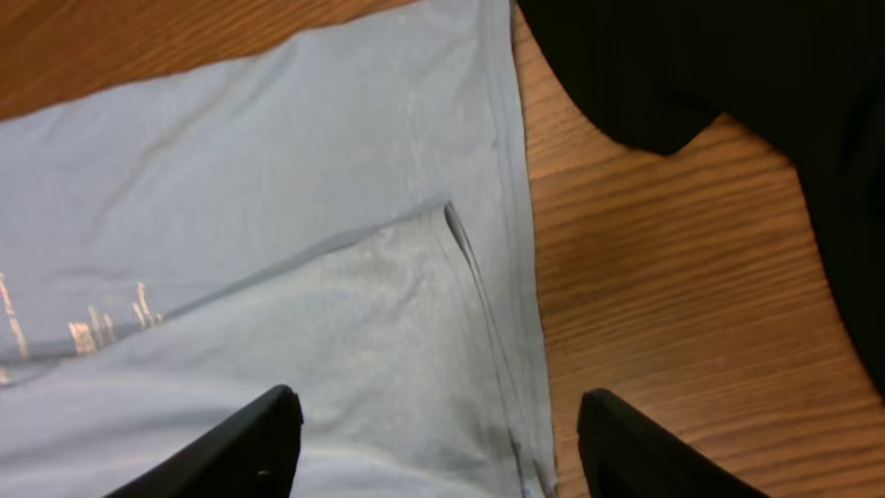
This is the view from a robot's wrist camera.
<question>Which sideways direction is away from the black garment at pixel (719, 69) for the gripper, left or right?</question>
<answer>left</answer>
<question>Which sideways direction is away from the cloth at pixel (278, 249) for the gripper, left or right?</question>
<answer>right</answer>
